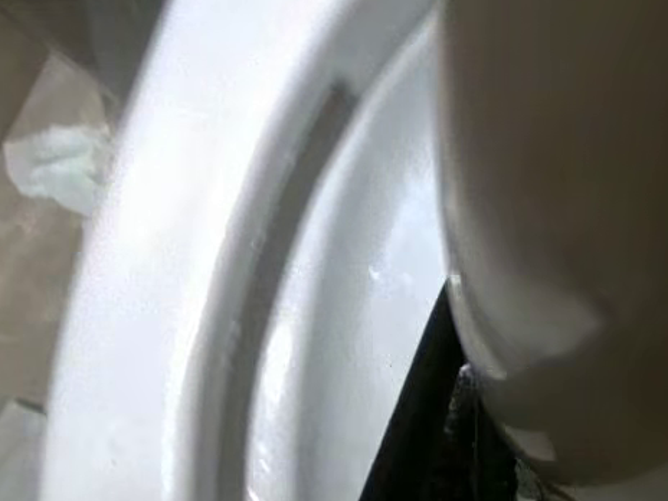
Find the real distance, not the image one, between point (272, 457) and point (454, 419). about 24.2 cm
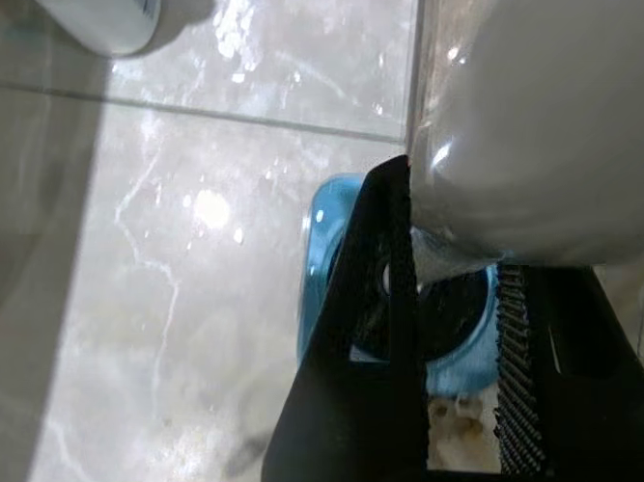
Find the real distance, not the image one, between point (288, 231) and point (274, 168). about 4.7 cm
